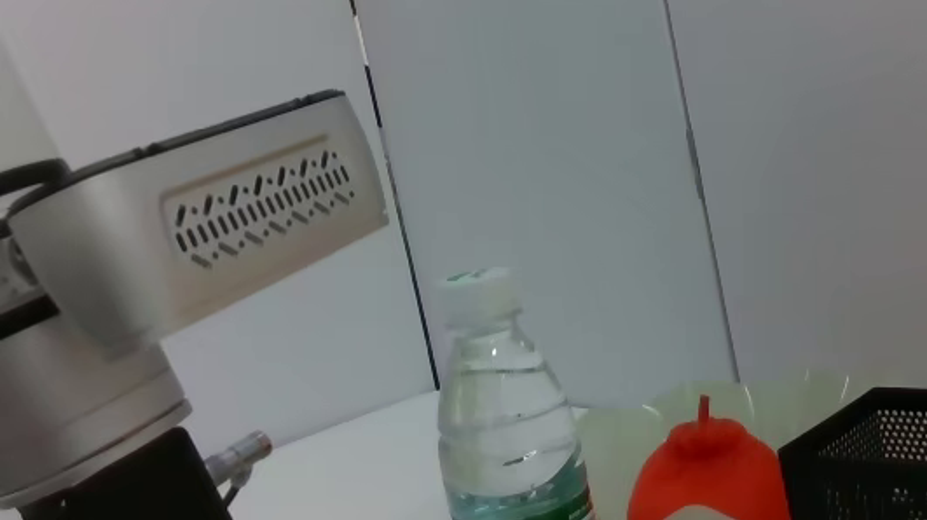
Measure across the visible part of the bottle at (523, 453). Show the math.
True size: about 5.8 cm
Edges: (442, 470), (579, 442)
Size in the image = sqrt((579 - 442)^2 + (470 - 442)^2) = 140 px
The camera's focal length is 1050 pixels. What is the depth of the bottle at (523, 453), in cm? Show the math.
Distance = focal length * true size / size in the image = 1050 * 5.8 / 140 = 43.5 cm
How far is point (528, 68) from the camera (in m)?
0.81
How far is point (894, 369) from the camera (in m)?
0.61
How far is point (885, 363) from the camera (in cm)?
61.6
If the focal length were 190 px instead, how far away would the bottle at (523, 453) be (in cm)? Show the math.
Distance = focal length * true size / size in the image = 190 * 5.8 / 140 = 7.9 cm
